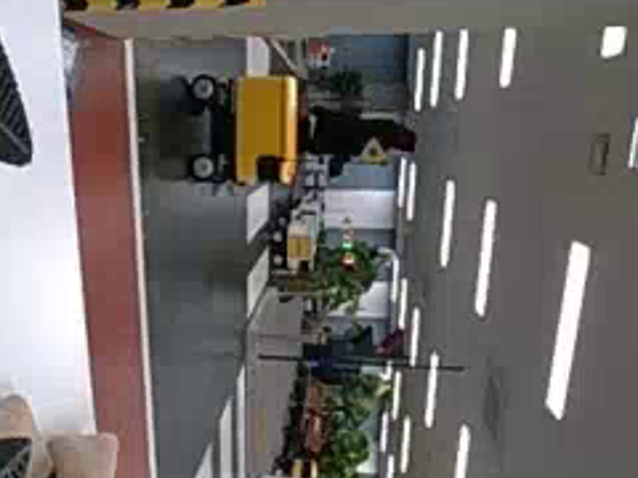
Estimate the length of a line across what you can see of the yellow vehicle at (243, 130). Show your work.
Physical size ≈ 72.0 cm
Edges: (243, 78), (243, 184)
Apparent size = 184 − 78 = 106 px
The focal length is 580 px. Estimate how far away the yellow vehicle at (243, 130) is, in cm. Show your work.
Distance = focal length × physical size / apparent size = 580 × 72.0 / 106 = 394.0 cm
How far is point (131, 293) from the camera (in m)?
3.135
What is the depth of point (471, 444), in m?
6.627
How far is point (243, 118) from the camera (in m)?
3.969
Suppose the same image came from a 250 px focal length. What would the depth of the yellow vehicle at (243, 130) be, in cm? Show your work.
Distance = focal length × physical size / apparent size = 250 × 72.0 / 106 = 169.8 cm
